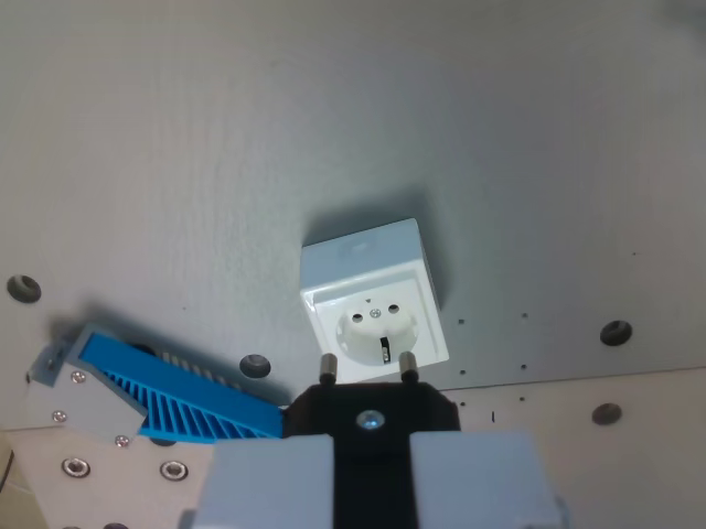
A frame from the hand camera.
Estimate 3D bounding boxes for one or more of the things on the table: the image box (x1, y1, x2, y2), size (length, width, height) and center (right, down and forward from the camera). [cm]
1. white power socket: [300, 219, 449, 382], [6.2, 6.0, 4.8], [1.1, 1.8, 33.8] cm

